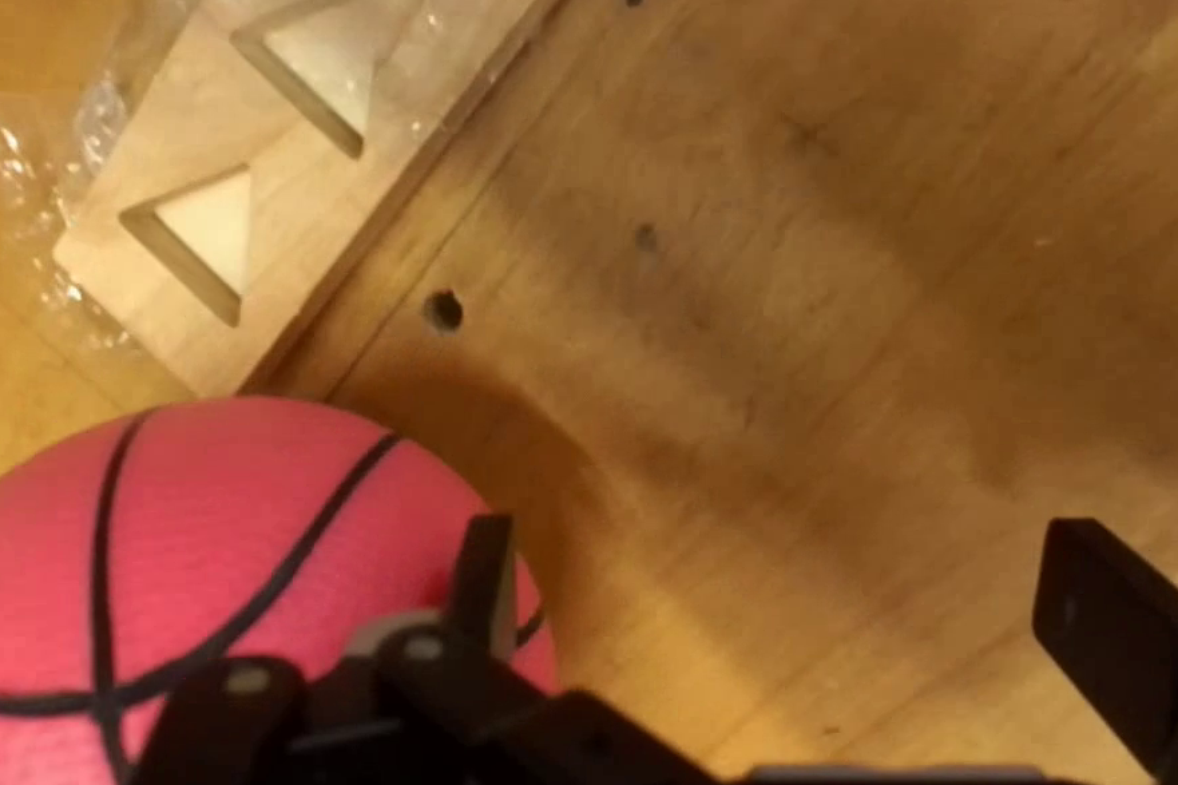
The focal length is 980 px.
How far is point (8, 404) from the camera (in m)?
0.26
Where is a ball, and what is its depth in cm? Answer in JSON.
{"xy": [191, 531], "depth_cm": 15.3}
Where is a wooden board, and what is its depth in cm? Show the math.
Pixel: (272, 186)
Opposite edges: (199, 5), (416, 173)
Size in the image = sqrt((416 - 199)^2 + (173 - 5)^2) = 274 px
True size: about 5.5 cm
Distance from the camera = focal length * true size / size in the image = 980 * 5.5 / 274 = 19.7 cm
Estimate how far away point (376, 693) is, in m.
0.11
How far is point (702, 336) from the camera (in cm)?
20.1
